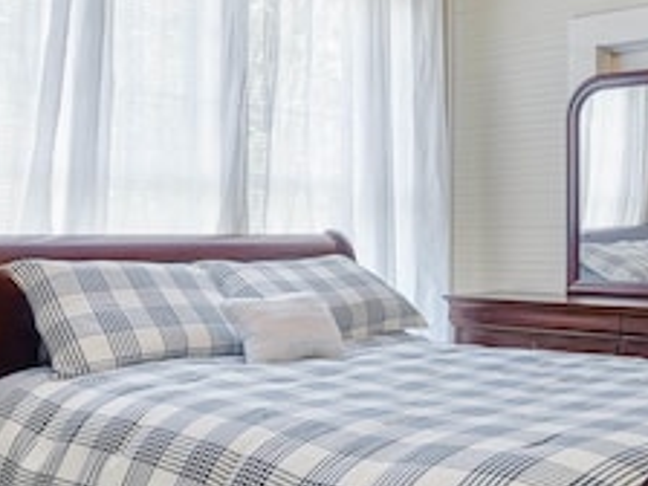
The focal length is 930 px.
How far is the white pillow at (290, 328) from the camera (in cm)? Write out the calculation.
Edge pixels: (234, 330), (337, 323)
Actual span ≈ 31.4 cm
Span in the image = √((337 - 234)² + (330 - 323)²) = 103 px
Depth = focal length × actual span / span in the image = 930 × 31.4 / 103 = 283.5 cm
